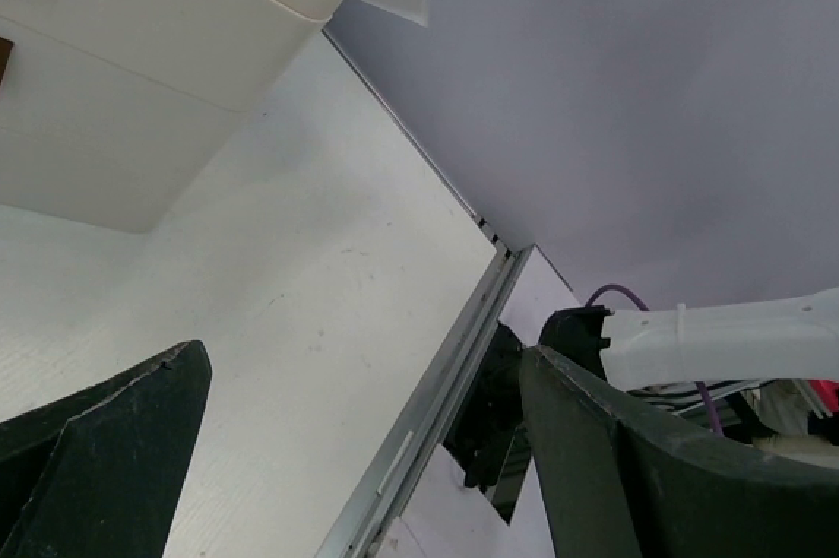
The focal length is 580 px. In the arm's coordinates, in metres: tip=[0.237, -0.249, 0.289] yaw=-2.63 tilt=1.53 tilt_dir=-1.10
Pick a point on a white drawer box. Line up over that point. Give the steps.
White drawer box: at (113, 73)
Spot straight below the gripper: (61, 538)
Error right in the image ~ -0.077 m, after correcting for the viewing angle (in raw pixels, the point is right of the landing spot)
Error up in the image ~ 0.188 m
Image right, in the arm's axes = (cos(yaw), sin(yaw)) = (cos(-2.63), sin(-2.63)) = (-0.872, -0.490)
Image up, in the arm's axes = (-sin(yaw), cos(yaw)) = (0.490, -0.872)
Move = error right * image right + error up * image up = -0.077 * (-0.872, -0.490) + 0.188 * (0.490, -0.872) = (0.159, -0.126) m
New position = tip + move = (0.237, -0.249) + (0.159, -0.126) = (0.396, -0.375) m
Distance to move = sqrt(0.159**2 + (-0.126)**2) = 0.203 m
Lined up before moving (within 0.02 m)? 0.203 >= 0.02, so no
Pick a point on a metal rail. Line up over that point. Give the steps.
Metal rail: at (415, 440)
Spot straight below the gripper: (61, 538)
Error right in the image ~ 0.275 m
Error up in the image ~ 0.128 m
Image right, in the arm's axes = (cos(yaw), sin(yaw)) = (cos(-2.63), sin(-2.63)) = (-0.872, -0.490)
Image up, in the arm's axes = (-sin(yaw), cos(yaw)) = (0.490, -0.872)
Move = error right * image right + error up * image up = 0.275 * (-0.872, -0.490) + 0.128 * (0.490, -0.872) = (-0.177, -0.246) m
New position = tip + move = (0.237, -0.249) + (-0.177, -0.246) = (0.060, -0.495) m
Distance to move = sqrt((-0.177)**2 + (-0.246)**2) = 0.303 m
Lined up before moving (within 0.02 m)? 0.303 >= 0.02, so no
